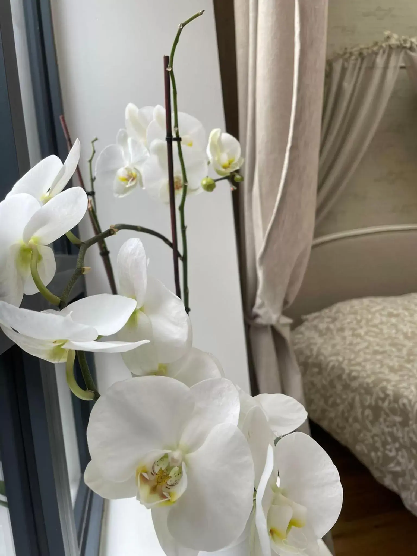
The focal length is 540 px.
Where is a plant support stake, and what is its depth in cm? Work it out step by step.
Pixel: (170, 169)
Edge pixels: (165, 56), (180, 298)
Apparent span = sqrt((180 - 165)**2 + (298 - 56)**2) = 242 px
Real span ~ 25.0 cm
Depth = focal length * real span / apparent span = 540 * 25.0 / 242 = 55.8 cm
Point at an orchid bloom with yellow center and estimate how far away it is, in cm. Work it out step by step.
Pixel: (151, 314)
Edge pixels: (130, 238), (166, 371)
Apparent span = sqrt((166 - 130)**2 + (371 - 238)**2) = 138 px
Real span ~ 8.3 cm
Depth = focal length * real span / apparent span = 540 * 8.3 / 138 = 32.5 cm
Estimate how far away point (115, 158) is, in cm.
61.5
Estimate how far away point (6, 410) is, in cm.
58.4
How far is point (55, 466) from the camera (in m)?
0.611
